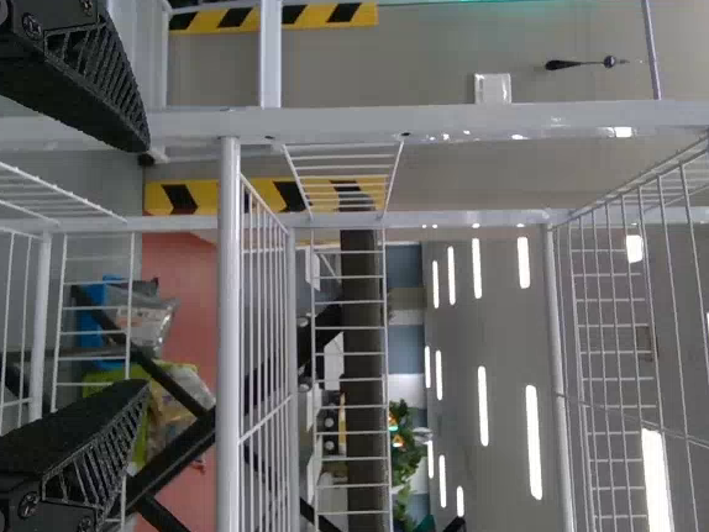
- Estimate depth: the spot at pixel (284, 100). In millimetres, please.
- Roughly 1619 millimetres from the viewpoint.
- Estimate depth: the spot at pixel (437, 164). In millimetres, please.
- Estimated at 1562 millimetres.
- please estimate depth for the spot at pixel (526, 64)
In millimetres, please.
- Approximately 1602 millimetres.
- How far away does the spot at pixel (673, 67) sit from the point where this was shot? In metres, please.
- Around 1.578 metres.
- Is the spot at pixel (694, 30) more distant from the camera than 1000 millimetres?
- yep
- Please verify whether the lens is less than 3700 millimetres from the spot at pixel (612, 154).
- yep
